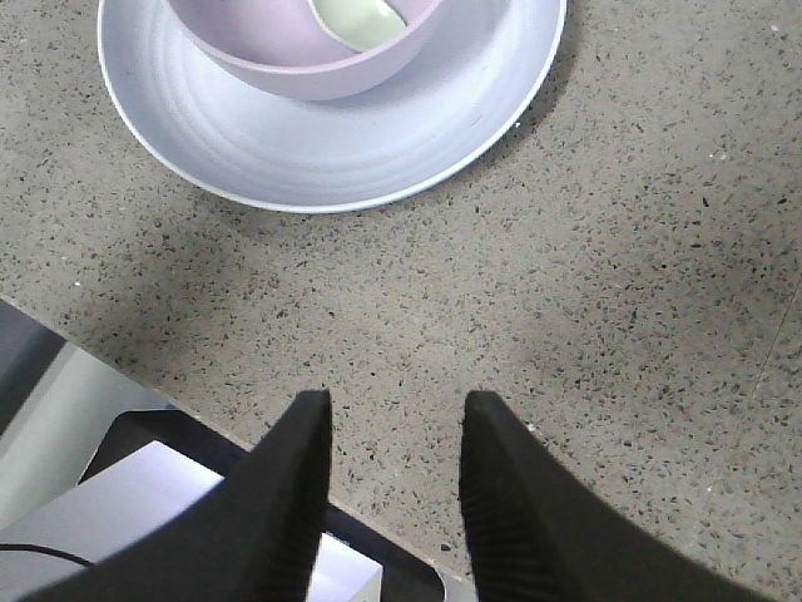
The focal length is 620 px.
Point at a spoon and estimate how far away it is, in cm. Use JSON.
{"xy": [360, 24], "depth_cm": 31.2}
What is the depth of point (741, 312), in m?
0.26
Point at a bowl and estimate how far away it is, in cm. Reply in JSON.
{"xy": [271, 44], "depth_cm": 30.9}
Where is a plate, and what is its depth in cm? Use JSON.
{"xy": [260, 149], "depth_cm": 29.3}
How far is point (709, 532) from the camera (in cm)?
23.9
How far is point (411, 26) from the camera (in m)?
0.24
